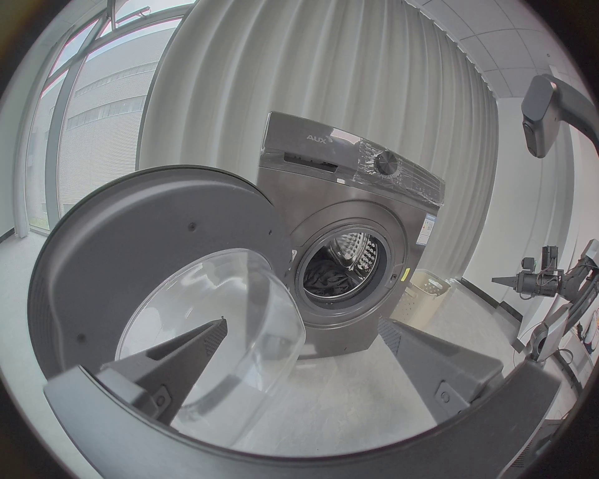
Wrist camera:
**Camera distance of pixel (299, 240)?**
39.4 centimetres.

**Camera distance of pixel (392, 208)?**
39.8 centimetres.

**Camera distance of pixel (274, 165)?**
31.3 centimetres.

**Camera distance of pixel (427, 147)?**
88.2 centimetres.

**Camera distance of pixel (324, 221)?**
38.7 centimetres.

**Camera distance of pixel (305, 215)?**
36.8 centimetres.

